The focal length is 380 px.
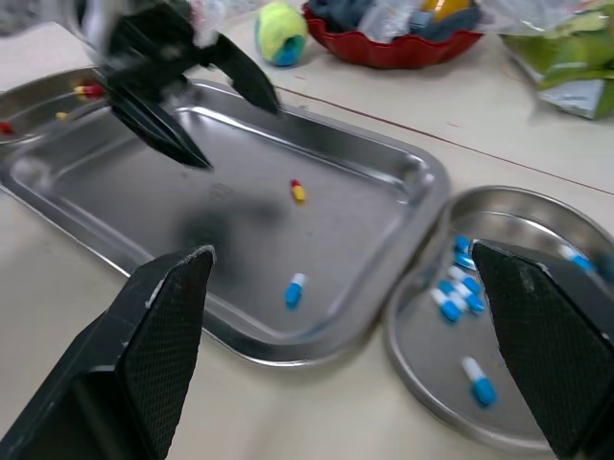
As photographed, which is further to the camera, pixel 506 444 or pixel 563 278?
pixel 506 444

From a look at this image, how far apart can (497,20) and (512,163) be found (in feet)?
0.673

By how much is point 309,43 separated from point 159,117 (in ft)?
1.186

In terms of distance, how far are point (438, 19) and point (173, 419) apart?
0.478m

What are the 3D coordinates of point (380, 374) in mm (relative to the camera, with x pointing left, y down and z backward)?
(-36, 71, -186)

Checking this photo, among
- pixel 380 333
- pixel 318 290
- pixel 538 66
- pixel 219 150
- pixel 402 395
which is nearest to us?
pixel 402 395

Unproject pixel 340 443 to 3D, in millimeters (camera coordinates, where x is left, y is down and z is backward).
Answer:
(-14, 93, -164)

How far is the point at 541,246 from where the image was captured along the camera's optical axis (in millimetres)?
245

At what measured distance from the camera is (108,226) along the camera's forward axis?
0.264m

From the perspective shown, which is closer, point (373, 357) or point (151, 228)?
point (373, 357)

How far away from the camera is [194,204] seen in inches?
11.22

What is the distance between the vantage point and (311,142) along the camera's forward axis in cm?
33.3

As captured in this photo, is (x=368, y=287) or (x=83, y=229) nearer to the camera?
(x=368, y=287)

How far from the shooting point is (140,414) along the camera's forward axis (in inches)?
2.39

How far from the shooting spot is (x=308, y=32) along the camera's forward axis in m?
0.463

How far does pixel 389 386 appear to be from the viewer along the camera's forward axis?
0.181 metres

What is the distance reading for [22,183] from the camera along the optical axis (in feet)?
0.915

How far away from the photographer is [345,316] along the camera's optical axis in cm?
19.0

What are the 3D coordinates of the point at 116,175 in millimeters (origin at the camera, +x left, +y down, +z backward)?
(160, -46, -312)

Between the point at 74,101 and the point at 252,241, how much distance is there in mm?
309

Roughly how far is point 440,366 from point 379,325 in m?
0.037

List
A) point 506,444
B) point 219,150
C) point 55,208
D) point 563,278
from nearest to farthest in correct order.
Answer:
1. point 563,278
2. point 506,444
3. point 55,208
4. point 219,150

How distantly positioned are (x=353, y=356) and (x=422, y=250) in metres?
0.080
